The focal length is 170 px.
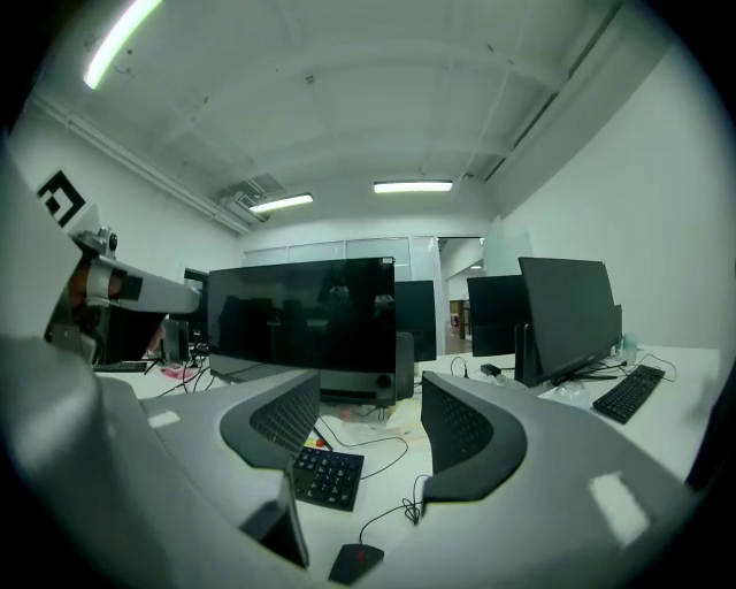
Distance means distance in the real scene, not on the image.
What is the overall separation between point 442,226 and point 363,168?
1.757 meters

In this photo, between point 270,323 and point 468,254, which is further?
point 468,254

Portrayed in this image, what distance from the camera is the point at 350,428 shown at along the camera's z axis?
1.304 ft

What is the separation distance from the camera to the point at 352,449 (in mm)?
317

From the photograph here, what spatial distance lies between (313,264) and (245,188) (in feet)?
12.478

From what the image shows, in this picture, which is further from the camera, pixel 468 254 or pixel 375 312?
pixel 468 254

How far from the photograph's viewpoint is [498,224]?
82.15 inches

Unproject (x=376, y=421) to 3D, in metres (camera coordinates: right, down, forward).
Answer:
(0.019, 0.387, 0.432)

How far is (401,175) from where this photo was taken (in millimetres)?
2927

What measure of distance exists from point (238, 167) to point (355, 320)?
3605 millimetres

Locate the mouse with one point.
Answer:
(357,563)

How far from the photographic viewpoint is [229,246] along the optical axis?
3056 millimetres

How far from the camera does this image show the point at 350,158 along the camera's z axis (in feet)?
8.228

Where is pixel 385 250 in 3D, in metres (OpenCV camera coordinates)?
(0.268, -0.664, 2.926)

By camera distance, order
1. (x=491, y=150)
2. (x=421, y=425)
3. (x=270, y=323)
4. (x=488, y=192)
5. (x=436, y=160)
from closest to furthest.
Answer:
(x=421, y=425) < (x=270, y=323) < (x=491, y=150) < (x=436, y=160) < (x=488, y=192)

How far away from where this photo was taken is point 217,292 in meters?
0.449

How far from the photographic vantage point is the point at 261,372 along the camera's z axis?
415 mm

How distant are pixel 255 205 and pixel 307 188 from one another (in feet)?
3.987
